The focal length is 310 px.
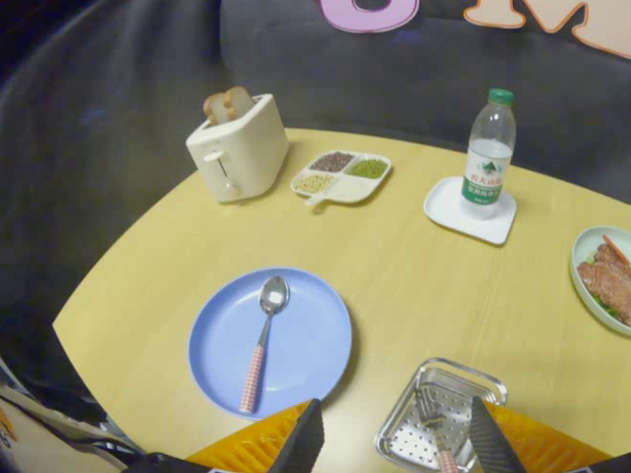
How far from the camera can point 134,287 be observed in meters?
0.521

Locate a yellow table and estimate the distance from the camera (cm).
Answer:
[456,310], 33.1 cm

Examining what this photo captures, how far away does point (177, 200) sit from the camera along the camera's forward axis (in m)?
0.702

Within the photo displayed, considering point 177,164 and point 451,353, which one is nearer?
point 451,353

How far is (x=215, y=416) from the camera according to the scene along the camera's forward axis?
307mm

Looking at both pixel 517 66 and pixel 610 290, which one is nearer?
pixel 610 290

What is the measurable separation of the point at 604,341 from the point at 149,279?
71.2 centimetres

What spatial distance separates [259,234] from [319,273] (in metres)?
0.151

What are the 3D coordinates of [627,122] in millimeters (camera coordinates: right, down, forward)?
(531, -291, 327)

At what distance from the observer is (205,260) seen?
51.2 cm

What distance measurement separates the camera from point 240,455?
83mm

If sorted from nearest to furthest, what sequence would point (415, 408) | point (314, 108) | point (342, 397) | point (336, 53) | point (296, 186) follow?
point (415, 408) → point (342, 397) → point (296, 186) → point (336, 53) → point (314, 108)

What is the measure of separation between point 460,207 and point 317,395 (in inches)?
14.58

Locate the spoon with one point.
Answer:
(261, 338)

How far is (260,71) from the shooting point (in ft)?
2.686

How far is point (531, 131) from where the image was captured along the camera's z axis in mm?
492

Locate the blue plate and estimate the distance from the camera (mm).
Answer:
(303, 348), 342 mm

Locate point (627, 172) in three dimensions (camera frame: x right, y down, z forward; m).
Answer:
(0.579, -0.187, 0.377)

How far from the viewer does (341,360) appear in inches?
12.01

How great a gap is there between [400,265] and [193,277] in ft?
1.080

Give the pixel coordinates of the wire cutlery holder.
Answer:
(448,411)
